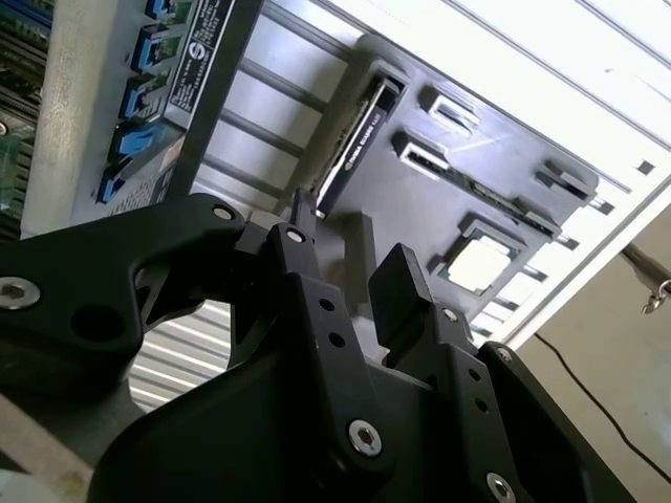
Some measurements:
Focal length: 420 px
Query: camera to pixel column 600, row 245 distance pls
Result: 36.0 centimeters.
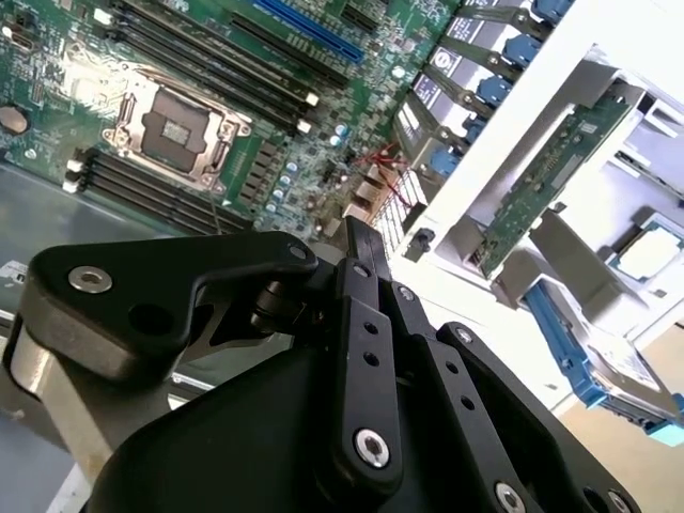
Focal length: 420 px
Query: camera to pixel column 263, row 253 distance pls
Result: 10.1 centimeters.
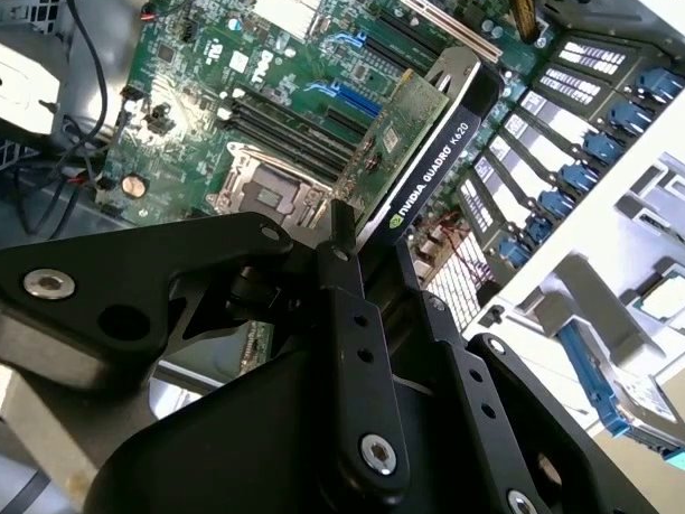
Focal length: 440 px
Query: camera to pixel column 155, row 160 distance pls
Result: 39.3 centimeters.
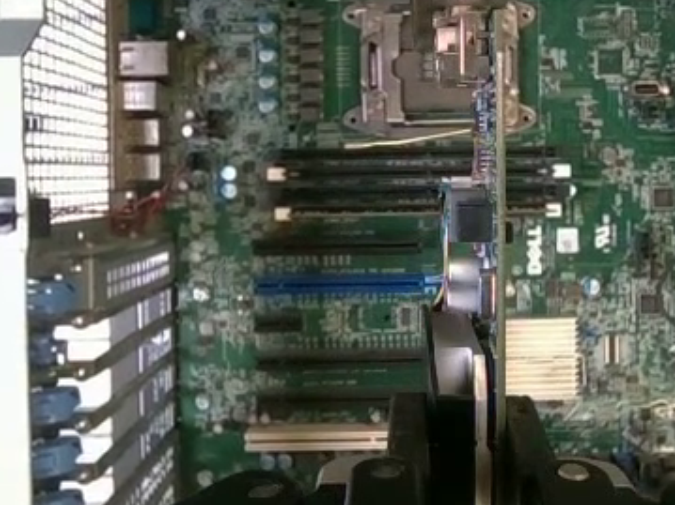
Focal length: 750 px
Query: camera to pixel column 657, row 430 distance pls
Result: 39.9 centimeters.
